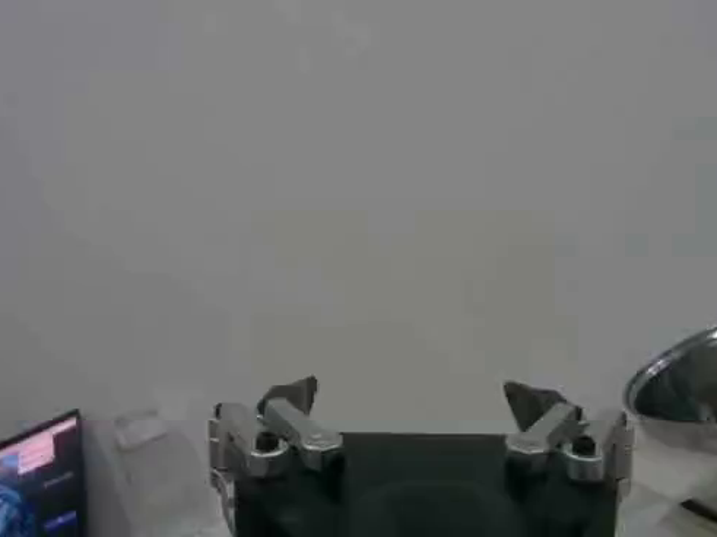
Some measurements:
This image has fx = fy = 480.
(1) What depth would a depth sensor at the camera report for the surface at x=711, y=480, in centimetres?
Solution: Somewhere near 30.7 cm.
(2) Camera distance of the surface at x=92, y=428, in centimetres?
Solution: 76.8 cm from the camera.
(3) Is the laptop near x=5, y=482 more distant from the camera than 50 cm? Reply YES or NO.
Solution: YES
